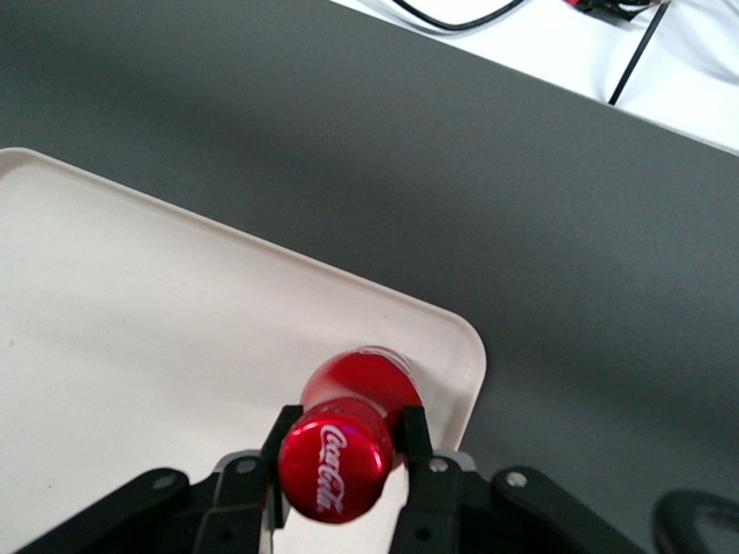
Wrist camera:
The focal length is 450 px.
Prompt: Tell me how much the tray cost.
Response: Can't tell from the photo

Prompt: What distance separates the point at (x=410, y=121) from the coke bottle located at (x=346, y=444)? Answer in m.
Response: 0.262 meters

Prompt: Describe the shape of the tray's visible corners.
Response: Rounded

Prompt: What's the camera's distance to the point at (x=410, y=121)? Answer in m.
Response: 0.319 meters

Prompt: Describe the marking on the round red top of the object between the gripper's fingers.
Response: It has the Coca-Cola name in flowing white script.

Prompt: Along the viewing direction, how far away is the point at (x=252, y=136)? Answer in m.
Response: 0.317 meters

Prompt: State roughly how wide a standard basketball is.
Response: A standard basketball is about 24 centimetres in diameter.

